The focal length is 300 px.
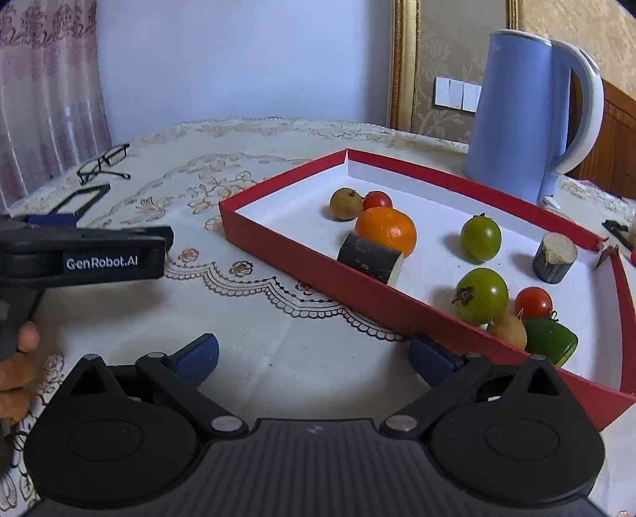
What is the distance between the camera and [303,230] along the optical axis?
0.827 feet

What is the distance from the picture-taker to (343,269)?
162 millimetres

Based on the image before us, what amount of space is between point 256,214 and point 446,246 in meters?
0.166

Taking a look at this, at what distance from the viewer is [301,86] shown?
2.832 feet

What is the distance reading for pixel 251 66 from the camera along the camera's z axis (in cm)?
83.9

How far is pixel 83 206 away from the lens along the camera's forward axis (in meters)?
0.314

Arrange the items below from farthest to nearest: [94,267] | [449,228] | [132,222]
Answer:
[132,222], [449,228], [94,267]

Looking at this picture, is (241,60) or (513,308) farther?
(241,60)

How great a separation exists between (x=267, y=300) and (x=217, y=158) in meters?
0.336

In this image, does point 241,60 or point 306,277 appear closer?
point 306,277

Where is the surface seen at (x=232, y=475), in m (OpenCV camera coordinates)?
(-0.014, 0.037, 0.041)

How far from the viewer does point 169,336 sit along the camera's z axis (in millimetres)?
162

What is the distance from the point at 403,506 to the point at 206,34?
1.206 m

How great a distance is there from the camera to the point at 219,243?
241mm

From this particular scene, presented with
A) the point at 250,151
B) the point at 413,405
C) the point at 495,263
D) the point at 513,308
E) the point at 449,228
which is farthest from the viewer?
the point at 250,151

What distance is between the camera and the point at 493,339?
117mm

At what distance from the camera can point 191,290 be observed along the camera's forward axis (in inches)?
7.74

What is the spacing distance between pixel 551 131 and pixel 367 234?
299mm

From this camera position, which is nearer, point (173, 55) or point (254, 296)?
point (254, 296)

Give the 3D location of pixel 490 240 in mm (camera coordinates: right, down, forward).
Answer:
(133, -19, 197)

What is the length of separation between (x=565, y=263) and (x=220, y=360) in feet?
0.820

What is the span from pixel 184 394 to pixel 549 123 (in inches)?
16.68

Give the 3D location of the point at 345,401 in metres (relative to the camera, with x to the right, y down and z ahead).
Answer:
(0.015, 0.066, 0.133)
